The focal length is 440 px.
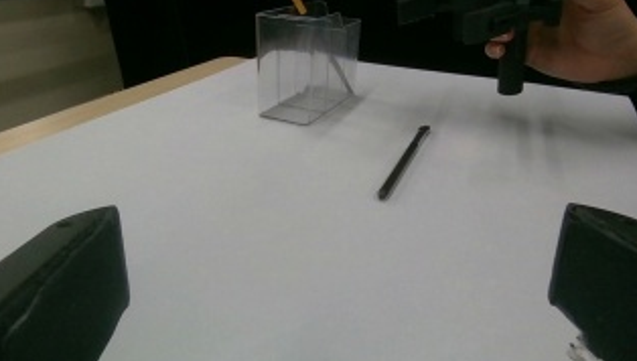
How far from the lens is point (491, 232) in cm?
29.2

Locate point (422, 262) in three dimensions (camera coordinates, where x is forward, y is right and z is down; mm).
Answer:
(260, 61, 48)

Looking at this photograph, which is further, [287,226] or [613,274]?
[287,226]

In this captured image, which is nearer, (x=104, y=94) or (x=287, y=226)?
(x=287, y=226)

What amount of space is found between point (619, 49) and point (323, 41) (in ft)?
0.857

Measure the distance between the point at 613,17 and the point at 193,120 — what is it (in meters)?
0.387

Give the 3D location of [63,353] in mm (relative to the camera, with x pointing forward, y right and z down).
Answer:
(66, -40, 27)

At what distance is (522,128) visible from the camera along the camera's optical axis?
1.498 ft

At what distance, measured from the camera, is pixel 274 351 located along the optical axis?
19.6cm

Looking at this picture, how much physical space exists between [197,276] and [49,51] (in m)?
1.621

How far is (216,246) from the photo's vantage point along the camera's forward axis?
10.32 inches

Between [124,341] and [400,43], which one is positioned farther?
[400,43]

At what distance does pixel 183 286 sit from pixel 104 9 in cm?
175.8

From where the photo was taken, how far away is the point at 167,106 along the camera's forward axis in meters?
0.474

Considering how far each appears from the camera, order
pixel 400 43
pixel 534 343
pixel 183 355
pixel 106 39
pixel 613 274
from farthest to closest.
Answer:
pixel 106 39 > pixel 400 43 > pixel 534 343 > pixel 183 355 > pixel 613 274

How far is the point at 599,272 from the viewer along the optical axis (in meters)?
0.081

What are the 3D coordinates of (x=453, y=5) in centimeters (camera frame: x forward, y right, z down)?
(42.1, 12.5, -16.3)

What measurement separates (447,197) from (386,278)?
0.110m

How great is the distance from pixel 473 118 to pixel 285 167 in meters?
0.232

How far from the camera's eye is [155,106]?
0.472m

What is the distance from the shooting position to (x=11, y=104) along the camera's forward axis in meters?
1.423

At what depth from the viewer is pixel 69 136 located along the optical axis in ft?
1.287

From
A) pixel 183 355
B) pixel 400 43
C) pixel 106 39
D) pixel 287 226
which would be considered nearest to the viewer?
pixel 183 355
